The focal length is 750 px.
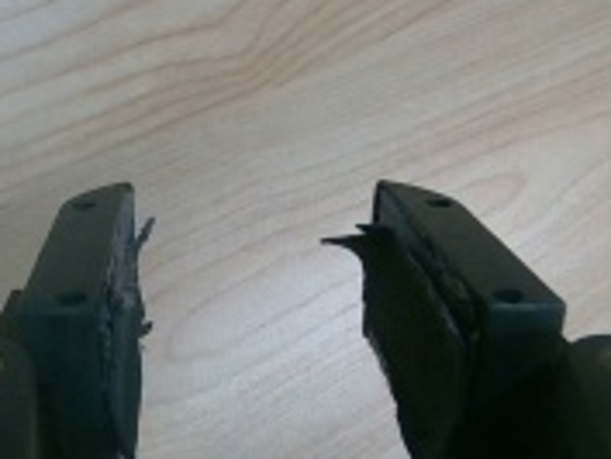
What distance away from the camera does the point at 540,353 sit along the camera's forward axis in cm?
8.2

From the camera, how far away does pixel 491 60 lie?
204 mm

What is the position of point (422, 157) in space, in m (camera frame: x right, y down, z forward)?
(0.028, -0.018, 0.194)

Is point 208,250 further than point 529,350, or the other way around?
point 208,250

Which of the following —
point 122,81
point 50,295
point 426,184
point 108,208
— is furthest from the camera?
point 426,184

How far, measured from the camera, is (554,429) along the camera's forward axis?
0.08 meters

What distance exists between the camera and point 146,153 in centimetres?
16.6

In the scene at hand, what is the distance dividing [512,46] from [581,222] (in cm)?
5.0

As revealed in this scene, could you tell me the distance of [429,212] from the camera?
0.340 feet

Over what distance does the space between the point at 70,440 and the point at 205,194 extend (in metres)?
0.10

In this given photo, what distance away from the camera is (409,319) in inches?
3.86

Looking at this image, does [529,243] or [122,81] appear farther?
[529,243]

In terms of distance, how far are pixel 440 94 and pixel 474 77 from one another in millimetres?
11

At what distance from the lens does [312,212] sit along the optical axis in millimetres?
181

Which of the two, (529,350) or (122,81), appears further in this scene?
(122,81)

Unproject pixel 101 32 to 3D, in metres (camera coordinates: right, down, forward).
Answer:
(-0.045, -0.044, 0.164)

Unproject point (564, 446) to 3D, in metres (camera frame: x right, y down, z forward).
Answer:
(0.025, 0.022, 0.077)

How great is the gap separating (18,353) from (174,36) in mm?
112

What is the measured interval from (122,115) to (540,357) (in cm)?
11.2

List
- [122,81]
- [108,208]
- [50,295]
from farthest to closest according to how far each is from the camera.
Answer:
1. [122,81]
2. [108,208]
3. [50,295]

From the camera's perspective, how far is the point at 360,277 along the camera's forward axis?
0.18 metres

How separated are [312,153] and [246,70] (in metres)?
0.03

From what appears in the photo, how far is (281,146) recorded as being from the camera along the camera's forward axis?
0.587ft
